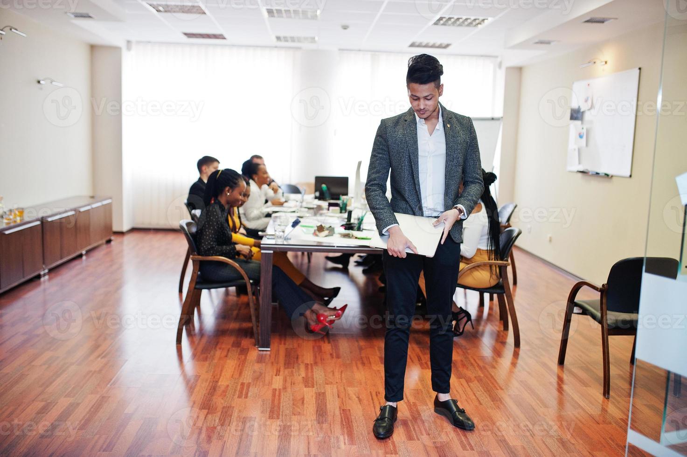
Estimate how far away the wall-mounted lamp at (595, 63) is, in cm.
627.0
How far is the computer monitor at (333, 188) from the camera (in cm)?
675.8
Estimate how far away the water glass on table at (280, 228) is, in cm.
394.1
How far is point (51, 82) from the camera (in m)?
6.734
